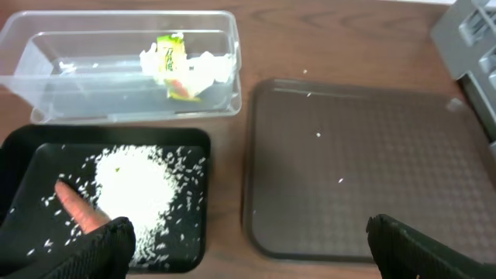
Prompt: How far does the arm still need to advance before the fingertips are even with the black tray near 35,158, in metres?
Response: That'd be 0.242 m.

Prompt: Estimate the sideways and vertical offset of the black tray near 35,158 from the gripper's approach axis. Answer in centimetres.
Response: Go 31.2 cm left and 11.1 cm down.

